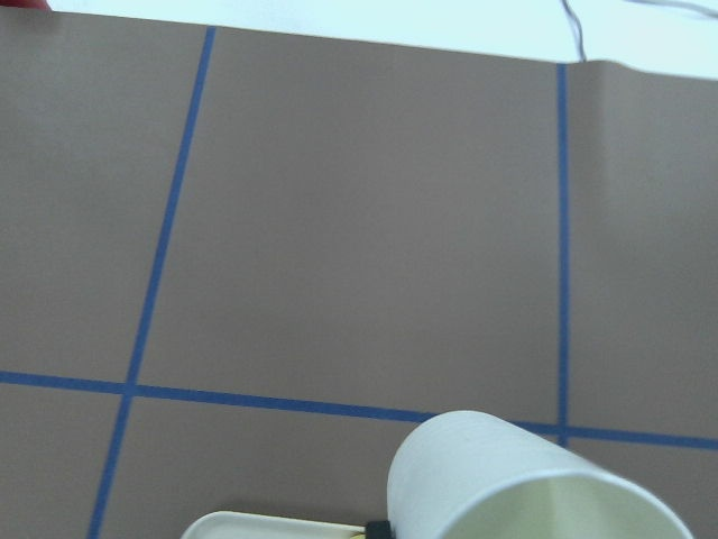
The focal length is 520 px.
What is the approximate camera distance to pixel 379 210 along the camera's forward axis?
537 millimetres

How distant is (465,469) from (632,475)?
0.371 metres

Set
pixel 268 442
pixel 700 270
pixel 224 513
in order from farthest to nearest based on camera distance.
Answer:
pixel 700 270 → pixel 268 442 → pixel 224 513

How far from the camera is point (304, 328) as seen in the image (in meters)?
0.497

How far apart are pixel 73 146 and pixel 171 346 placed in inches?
9.39

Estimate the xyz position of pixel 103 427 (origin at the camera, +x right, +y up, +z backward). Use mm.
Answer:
(-227, -137, -461)

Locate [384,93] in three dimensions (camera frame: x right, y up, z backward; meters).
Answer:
(0.027, 0.198, -0.577)

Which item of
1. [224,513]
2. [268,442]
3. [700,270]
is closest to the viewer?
[224,513]

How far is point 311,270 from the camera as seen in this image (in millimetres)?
514

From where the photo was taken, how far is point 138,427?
463 millimetres

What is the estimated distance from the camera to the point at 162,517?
0.443 m

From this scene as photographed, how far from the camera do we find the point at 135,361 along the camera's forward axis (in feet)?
1.574

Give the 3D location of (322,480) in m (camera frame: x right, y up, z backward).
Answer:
(-0.033, -0.183, -0.459)

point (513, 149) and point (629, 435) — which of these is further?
point (513, 149)

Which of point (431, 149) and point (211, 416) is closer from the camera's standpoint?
point (211, 416)

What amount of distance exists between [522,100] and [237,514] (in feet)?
1.670

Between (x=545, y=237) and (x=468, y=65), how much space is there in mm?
217

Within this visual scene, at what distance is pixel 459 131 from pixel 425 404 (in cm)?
29.2

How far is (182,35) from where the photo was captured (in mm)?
585

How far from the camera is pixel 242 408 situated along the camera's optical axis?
473 mm

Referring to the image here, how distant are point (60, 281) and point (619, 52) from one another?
2.522ft

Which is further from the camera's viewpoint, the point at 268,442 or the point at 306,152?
the point at 306,152

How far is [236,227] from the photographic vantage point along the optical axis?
0.523 meters
